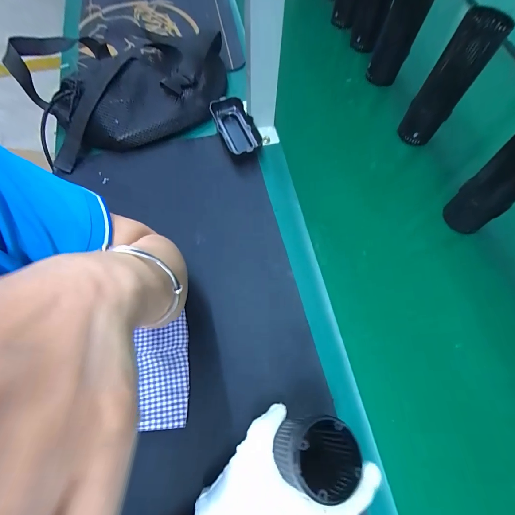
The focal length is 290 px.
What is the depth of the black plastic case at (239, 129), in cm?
43.8
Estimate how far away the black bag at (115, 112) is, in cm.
45.7
